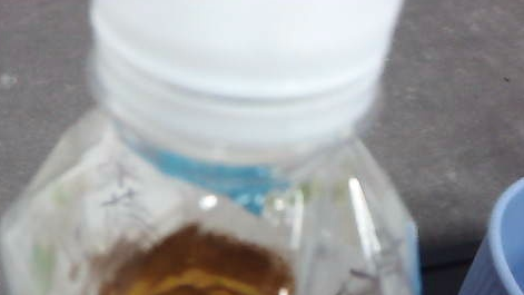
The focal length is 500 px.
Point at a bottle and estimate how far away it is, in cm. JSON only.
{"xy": [208, 252], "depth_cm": 22.2}
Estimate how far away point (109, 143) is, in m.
0.329
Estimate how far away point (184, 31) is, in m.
0.342
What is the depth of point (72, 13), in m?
0.462
